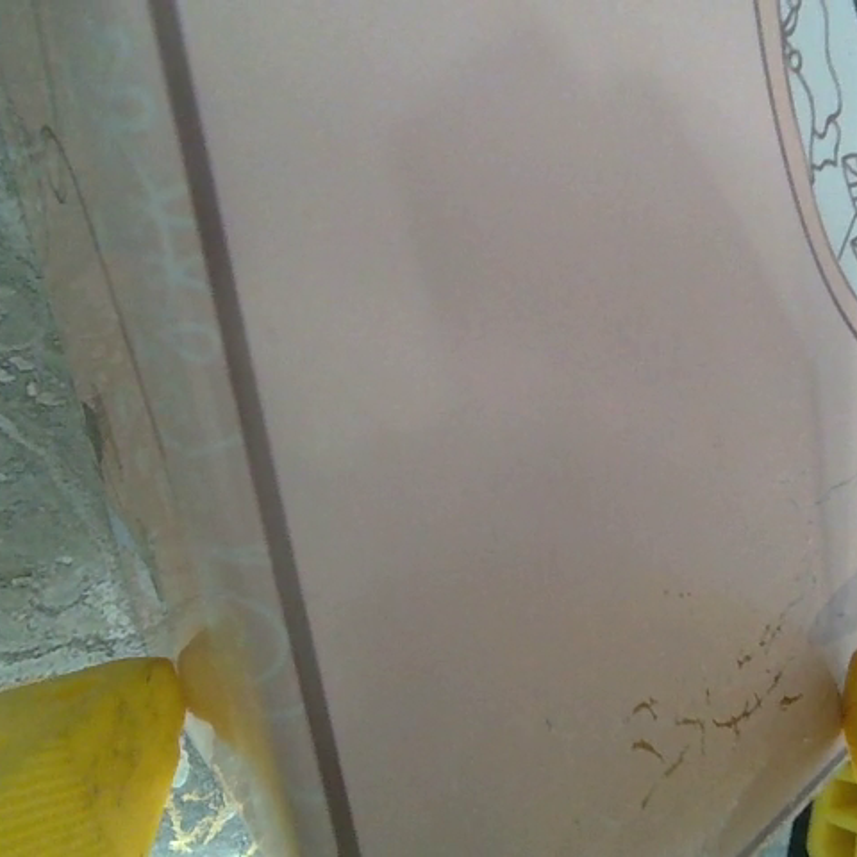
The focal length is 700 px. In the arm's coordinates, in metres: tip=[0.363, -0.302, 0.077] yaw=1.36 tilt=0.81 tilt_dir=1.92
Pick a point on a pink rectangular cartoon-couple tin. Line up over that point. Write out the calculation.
Pink rectangular cartoon-couple tin: pixel (541, 449)
Where the gripper would land: (498, 688)
Offset right in the picture ≈ -0.012 m (measured parallel to the ground, though from here the point appears right of the landing spot)
Offset up in the picture ≈ 0.034 m
Picture right, in the arm's axes = (cos(yaw), sin(yaw)) = (cos(1.36), sin(1.36)) = (0.209, 0.978)
Picture up, in the arm's axes = (-sin(yaw), cos(yaw)) = (-0.978, 0.209)
Move = offset right × picture right + offset up × picture up = -0.012 × (0.209, 0.978) + 0.034 × (-0.978, 0.209) = (-0.036, -0.005) m
Target = tip + move = (0.363, -0.302) + (-0.036, -0.005) = (0.327, -0.307) m
Distance to move = √((-0.036)² + (-0.005)²) = 0.036 m
Lined up already (within 0.02 m)? 0.036 ≥ 0.02, so no
